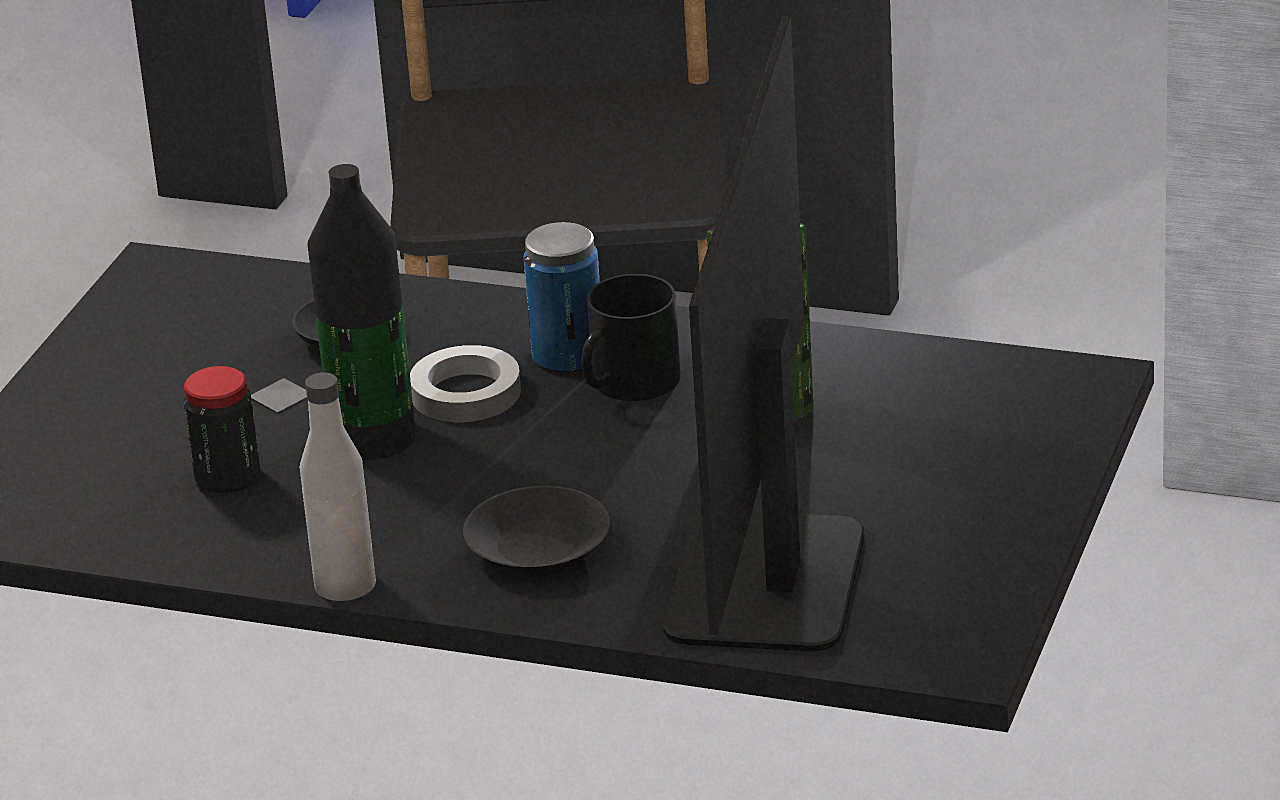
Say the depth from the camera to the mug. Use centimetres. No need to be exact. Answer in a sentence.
That's 411 cm.
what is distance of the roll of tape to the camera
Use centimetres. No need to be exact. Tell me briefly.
413 cm from the camera.
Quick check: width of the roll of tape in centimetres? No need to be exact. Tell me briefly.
roughly 11 cm
